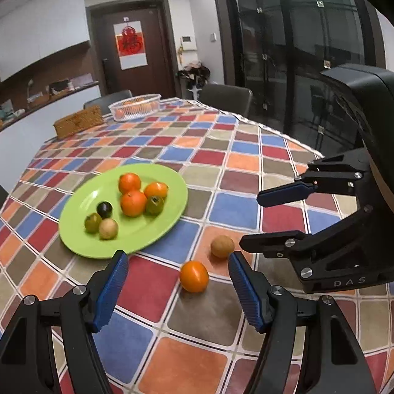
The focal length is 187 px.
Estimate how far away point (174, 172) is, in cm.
32.5
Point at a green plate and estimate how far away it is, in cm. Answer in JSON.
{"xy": [83, 242], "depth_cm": 23.3}
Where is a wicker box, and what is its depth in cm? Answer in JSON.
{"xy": [79, 124], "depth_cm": 76.2}
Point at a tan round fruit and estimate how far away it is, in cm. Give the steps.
Pixel: (222, 246)
Edge pixels: (214, 257), (229, 237)
Apparent span = √((229 − 214)² + (257 − 237)²) = 25 px
Real span ≈ 2.8 cm
Distance from the camera = focal length × real span ÷ apparent span = 187 × 2.8 ÷ 25 = 20.9 cm
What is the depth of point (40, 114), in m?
1.32
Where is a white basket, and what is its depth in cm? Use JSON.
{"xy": [134, 106], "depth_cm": 75.4}
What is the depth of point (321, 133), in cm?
98.2
